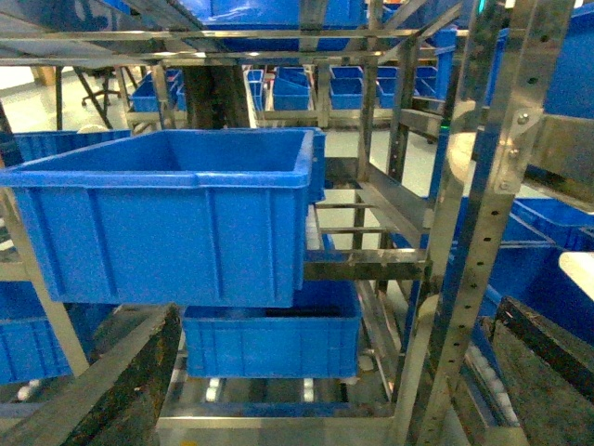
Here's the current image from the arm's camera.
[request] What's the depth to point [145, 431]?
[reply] Close to 0.082 meters.
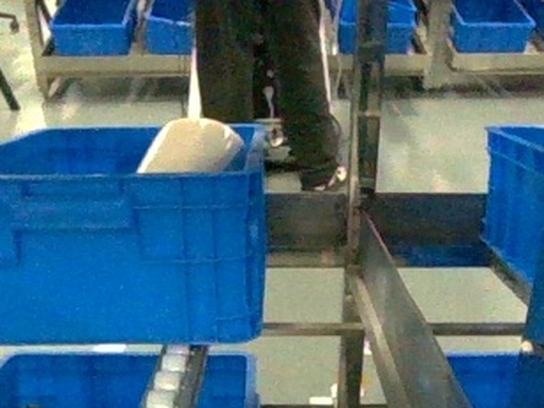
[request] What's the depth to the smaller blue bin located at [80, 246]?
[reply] Close to 0.632 meters.
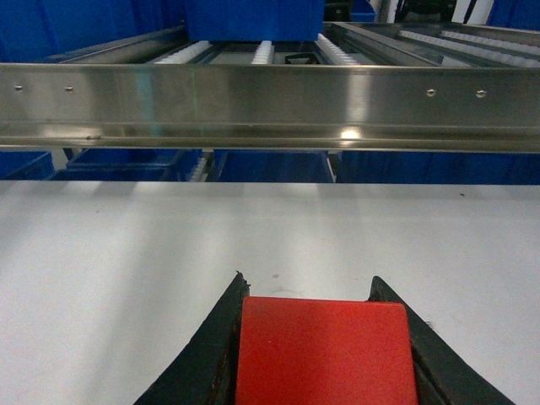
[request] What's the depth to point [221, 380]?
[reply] Close to 0.067 meters.
